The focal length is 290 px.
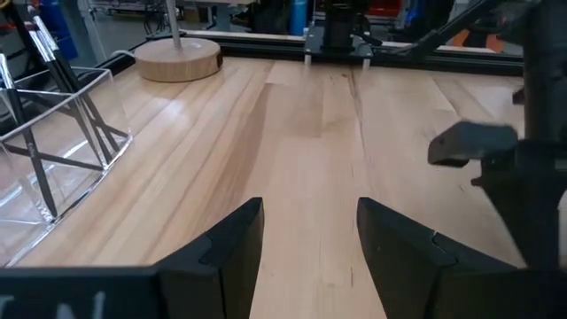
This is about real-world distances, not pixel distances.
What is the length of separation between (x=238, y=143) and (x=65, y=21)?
117.64 inches

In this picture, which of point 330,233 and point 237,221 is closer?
point 237,221

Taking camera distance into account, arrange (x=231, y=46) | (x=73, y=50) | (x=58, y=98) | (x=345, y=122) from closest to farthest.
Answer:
1. (x=58, y=98)
2. (x=345, y=122)
3. (x=231, y=46)
4. (x=73, y=50)

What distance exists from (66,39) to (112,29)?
75.6 cm

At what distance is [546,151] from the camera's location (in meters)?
0.169

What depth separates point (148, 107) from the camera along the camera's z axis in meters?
0.376

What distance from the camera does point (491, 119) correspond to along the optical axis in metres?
0.378

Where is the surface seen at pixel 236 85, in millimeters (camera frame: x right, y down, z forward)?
(-75, -117, 440)

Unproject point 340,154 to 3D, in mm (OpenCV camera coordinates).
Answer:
(58, -8, 303)

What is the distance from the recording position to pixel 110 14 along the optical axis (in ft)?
11.726

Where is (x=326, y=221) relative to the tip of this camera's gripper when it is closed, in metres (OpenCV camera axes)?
(0.022, 0.028, 0.119)

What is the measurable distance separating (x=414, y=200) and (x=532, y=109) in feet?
0.351

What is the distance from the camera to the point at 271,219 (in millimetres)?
229

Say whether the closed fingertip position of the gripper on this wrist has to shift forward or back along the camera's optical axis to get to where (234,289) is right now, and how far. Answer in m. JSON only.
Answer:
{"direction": "back", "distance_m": 0.041}

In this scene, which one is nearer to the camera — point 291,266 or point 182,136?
point 291,266

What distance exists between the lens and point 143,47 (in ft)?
1.573

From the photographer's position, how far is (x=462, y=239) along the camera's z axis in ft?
0.717

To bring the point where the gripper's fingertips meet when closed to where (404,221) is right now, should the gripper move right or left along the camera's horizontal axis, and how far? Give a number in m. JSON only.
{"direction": "right", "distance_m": 0.024}

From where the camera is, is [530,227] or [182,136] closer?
[530,227]

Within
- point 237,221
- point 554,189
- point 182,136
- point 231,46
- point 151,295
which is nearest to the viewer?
point 151,295

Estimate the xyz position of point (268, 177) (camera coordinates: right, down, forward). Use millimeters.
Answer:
(-16, 15, 269)

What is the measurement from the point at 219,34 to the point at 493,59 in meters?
0.539

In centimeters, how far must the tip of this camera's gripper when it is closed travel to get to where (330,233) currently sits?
11.8

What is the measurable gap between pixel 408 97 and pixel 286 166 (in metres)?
0.250

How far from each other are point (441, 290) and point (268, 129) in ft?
0.959

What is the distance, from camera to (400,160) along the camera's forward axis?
11.71 inches

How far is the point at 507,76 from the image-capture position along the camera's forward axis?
0.506m
